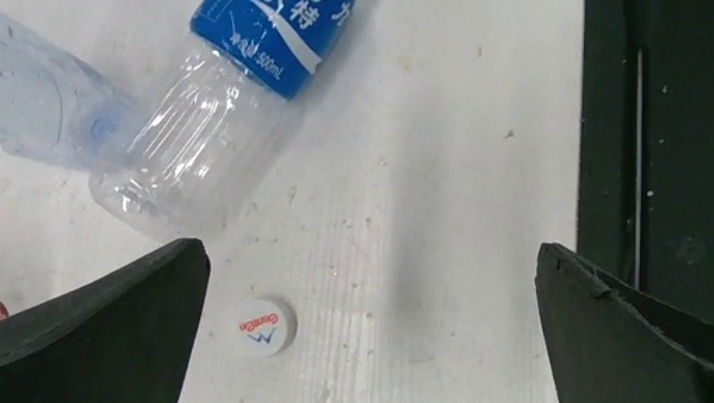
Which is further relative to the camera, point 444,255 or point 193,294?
point 444,255

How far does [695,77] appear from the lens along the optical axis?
31.2cm

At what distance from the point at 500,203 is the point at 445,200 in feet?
0.096

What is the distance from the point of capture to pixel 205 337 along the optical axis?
13.46 inches

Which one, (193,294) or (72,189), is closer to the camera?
(193,294)

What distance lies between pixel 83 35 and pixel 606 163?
0.317 metres

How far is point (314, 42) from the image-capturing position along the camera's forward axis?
303 mm

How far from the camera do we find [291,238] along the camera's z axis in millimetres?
340

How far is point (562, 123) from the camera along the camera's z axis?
0.323m

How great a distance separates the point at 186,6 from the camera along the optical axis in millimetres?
367

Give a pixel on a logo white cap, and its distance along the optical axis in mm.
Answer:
(263, 326), 335 mm

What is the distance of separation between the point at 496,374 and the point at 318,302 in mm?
102

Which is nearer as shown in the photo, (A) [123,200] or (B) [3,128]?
(B) [3,128]

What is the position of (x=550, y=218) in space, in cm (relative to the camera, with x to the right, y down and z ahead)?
(10.4, 0.9, 31.9)

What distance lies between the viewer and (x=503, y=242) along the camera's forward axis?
321 mm

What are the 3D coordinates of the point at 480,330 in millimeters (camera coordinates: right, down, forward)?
(66, 68, 318)

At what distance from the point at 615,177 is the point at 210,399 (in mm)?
250

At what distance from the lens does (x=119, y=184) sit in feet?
1.183
